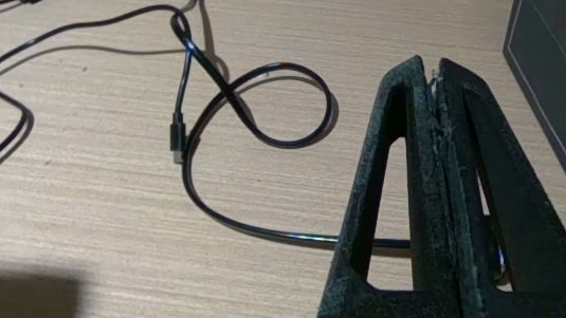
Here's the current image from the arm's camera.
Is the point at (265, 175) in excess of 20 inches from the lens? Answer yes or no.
no
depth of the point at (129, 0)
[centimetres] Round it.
52 centimetres.
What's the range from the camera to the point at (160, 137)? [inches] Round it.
Somewhere near 17 inches.
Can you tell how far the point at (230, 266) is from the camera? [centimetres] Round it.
36 centimetres, roughly.
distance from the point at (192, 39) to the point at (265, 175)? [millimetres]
Estimated: 132 millimetres.
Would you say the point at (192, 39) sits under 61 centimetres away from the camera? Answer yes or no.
yes
